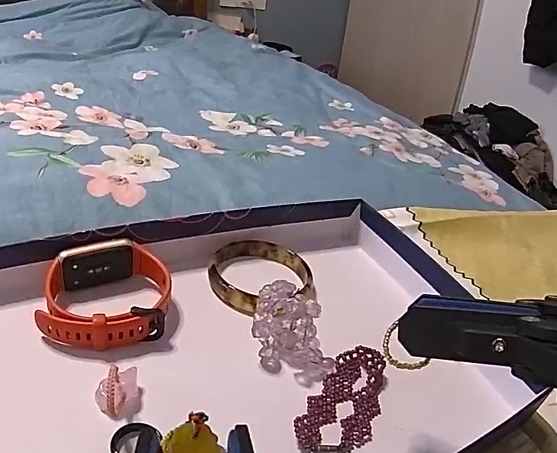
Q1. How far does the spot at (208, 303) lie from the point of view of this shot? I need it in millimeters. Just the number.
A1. 254

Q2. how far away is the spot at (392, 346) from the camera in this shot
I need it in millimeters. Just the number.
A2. 240

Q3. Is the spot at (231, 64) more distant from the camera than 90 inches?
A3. No

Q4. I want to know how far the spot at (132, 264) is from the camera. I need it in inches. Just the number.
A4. 9.9

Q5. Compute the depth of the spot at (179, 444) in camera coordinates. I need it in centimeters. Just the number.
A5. 11.3

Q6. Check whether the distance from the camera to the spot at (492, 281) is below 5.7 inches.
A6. No

